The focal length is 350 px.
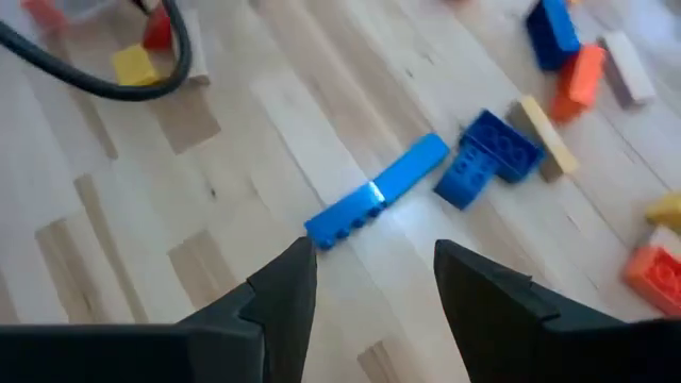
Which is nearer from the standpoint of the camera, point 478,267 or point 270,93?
point 478,267

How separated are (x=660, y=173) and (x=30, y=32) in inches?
24.19

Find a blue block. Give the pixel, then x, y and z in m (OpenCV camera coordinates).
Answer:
(490, 160), at (0.122, -0.027, 0.292)

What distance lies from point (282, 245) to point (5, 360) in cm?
25.7

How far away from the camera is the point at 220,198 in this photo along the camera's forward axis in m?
0.303

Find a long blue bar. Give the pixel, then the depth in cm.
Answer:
[379, 202], 28.5 cm

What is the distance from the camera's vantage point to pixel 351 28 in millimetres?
350

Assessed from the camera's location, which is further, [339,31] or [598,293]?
[339,31]

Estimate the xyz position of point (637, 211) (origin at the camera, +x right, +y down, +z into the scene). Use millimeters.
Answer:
(259, 16, 303)

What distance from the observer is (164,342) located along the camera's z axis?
0.036 metres

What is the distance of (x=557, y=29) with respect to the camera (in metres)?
0.316

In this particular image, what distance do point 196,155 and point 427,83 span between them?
227 millimetres

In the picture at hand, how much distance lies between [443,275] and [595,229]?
27.6 cm

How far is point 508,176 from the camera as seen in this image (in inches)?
11.76

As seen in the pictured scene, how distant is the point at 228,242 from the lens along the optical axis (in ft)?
0.960

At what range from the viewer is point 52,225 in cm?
29.4

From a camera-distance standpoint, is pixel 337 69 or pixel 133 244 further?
pixel 337 69

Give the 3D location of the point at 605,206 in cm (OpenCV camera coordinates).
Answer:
(23.1, 1.3, 30.4)

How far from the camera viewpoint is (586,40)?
350 mm
